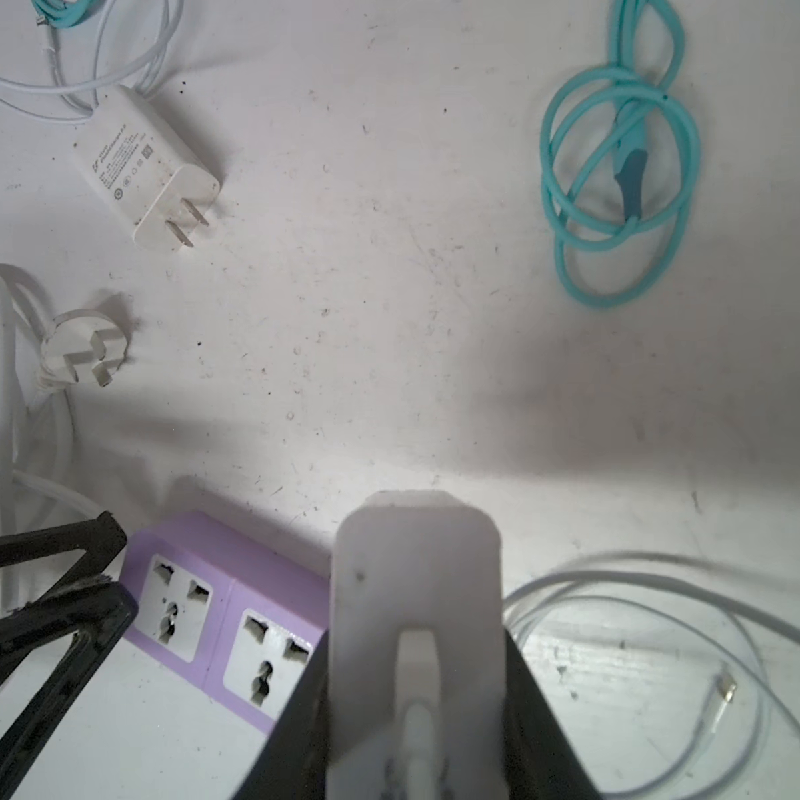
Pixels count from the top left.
<question>If you were moving the purple power strip instead, would you move it right or left, as the camera sees it, to put it dead centre?</question>
<answer>right</answer>
<question>Which side edge, left or right, would the purple power strip leave the frame through if it took the longest horizontal path out?</question>
<answer>right</answer>
<question>If the white plug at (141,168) were pushed directly away from the centre of the photo, which way would it move in the image, right or left?</question>
<answer>left</answer>
